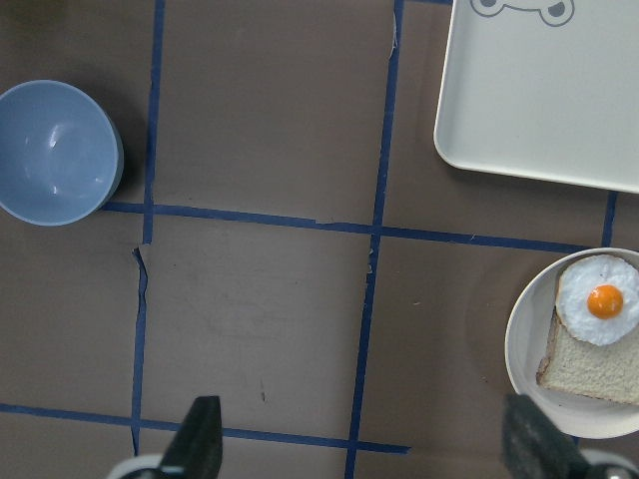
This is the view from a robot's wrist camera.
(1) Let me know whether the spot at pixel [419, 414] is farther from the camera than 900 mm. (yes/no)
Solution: No
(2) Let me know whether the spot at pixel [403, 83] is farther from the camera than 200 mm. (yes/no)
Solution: Yes
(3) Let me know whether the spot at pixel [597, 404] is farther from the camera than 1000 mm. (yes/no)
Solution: No
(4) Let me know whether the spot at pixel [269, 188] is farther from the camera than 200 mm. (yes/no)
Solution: Yes
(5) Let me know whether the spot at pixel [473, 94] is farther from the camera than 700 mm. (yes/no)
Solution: No
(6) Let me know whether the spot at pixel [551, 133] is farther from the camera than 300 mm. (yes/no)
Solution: Yes
